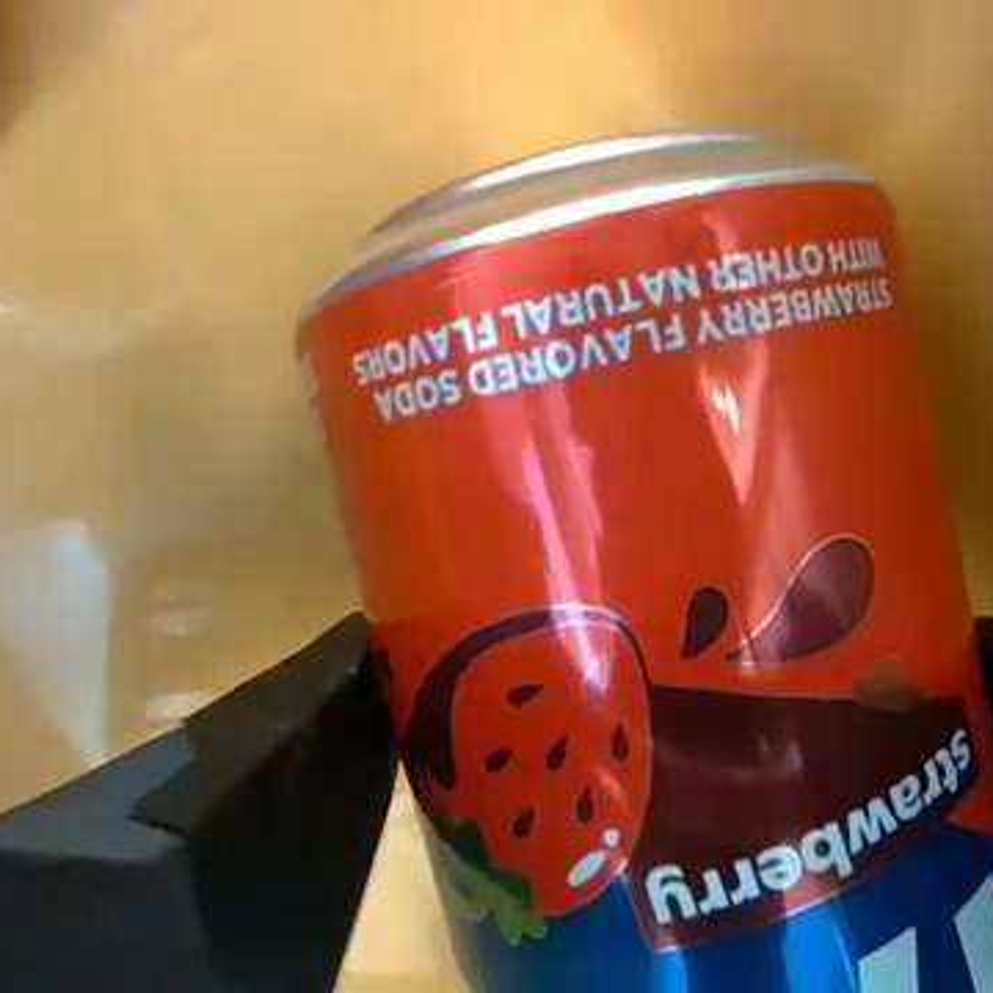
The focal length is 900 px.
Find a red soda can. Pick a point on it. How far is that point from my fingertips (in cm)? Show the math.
Where the fingertips would meet: pixel (698, 660), depth ≈ 11.0 cm
Red soda can: pixel (605, 346), depth ≈ 7.0 cm
Forward = object depth - fingertip depth = 7.0 - 11.0 = -4.0 cm
Right of the fingertips ≈ -1.1 cm
Down from the fingertips ≈ -3.1 cm
Total distance = √(forward² + right² + down²) = √((-4.0)² + (-1.1)² + (-3.1)²) = 5.2 cm
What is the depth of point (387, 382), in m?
0.076
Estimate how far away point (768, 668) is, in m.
0.073
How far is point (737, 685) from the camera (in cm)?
7.2
